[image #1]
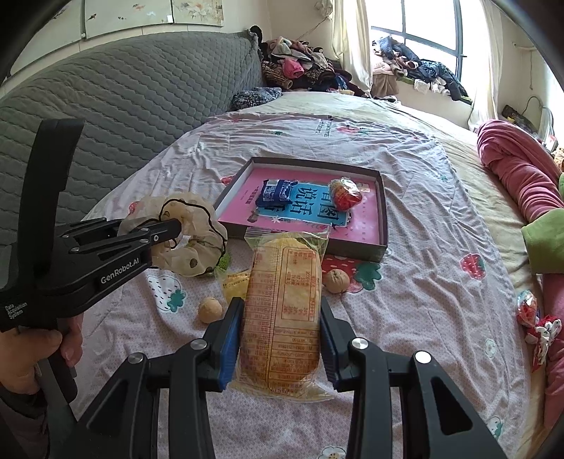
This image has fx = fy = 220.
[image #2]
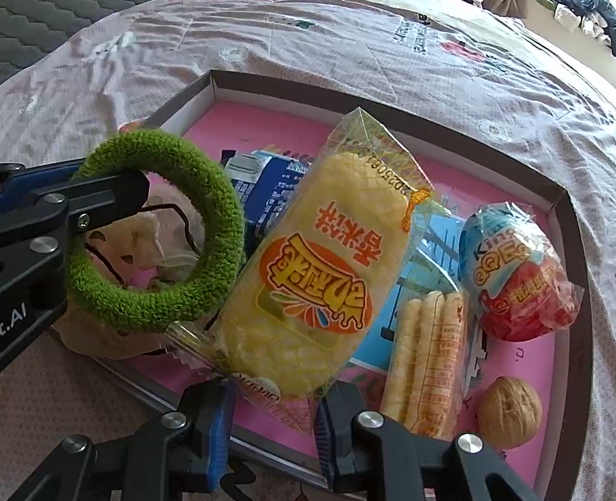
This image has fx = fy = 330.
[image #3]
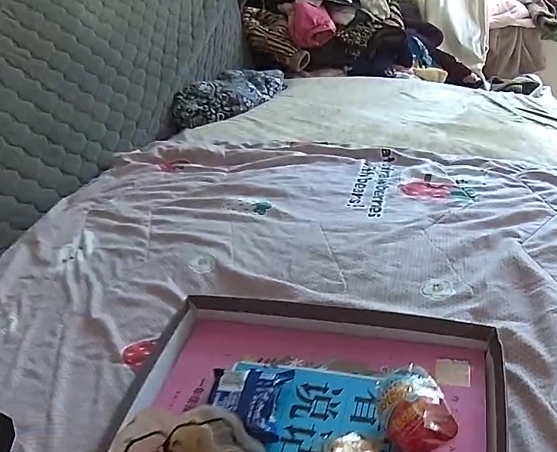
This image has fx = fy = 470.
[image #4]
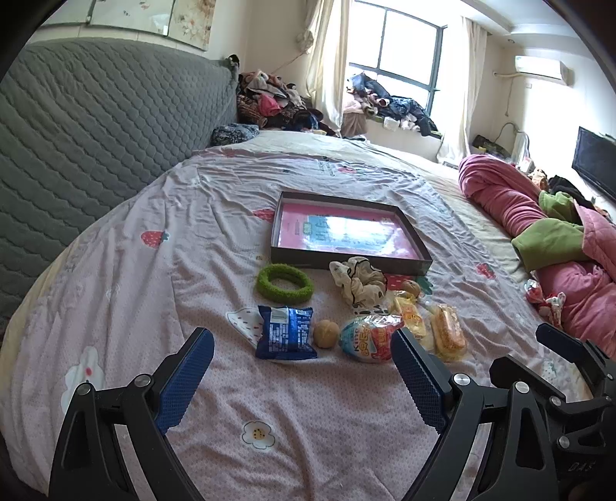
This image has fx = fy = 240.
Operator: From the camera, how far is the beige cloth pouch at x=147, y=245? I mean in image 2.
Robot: approx. 5.4 inches
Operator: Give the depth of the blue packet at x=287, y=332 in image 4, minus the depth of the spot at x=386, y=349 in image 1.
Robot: 2.3 inches
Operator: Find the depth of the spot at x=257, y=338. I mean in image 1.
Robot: approx. 3.6 inches
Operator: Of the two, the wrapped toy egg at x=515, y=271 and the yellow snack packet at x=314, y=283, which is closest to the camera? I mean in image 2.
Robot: the yellow snack packet
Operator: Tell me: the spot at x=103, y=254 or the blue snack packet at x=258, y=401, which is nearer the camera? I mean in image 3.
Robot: the blue snack packet at x=258, y=401
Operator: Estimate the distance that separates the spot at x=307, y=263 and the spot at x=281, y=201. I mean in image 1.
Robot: approx. 11.7 inches
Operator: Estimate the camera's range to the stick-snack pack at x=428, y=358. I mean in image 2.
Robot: approx. 4.4 inches
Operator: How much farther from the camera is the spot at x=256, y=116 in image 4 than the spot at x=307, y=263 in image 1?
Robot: 54.2 inches
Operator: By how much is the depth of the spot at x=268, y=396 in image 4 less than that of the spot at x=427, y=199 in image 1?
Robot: 6.9 inches
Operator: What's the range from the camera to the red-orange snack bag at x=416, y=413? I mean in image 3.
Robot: approx. 11.2 inches
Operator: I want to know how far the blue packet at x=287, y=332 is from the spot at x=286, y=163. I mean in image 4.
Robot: approx. 26.8 inches
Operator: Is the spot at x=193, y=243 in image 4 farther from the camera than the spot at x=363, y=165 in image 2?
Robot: yes
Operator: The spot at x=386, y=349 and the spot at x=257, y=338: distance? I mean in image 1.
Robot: approx. 7.6 inches
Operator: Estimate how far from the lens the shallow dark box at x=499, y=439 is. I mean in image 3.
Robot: approx. 11.3 inches
